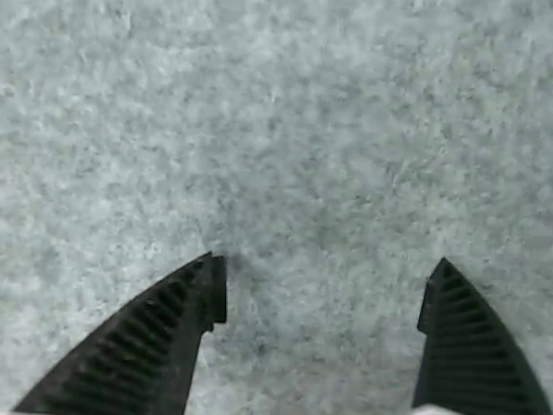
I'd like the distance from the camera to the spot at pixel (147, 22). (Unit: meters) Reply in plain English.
Relative to the camera, the spot at pixel (147, 22) sits at a depth of 0.108 meters.
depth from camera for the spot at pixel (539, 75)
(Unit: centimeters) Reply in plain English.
Along the camera's viewing axis, the spot at pixel (539, 75) is 12.2 centimeters out.
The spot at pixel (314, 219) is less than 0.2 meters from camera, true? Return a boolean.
True
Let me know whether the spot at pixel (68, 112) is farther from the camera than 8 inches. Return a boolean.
False
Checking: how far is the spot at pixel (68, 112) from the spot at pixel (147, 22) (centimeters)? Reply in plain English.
The segment joining the spot at pixel (68, 112) and the spot at pixel (147, 22) has a length of 2.7 centimeters.
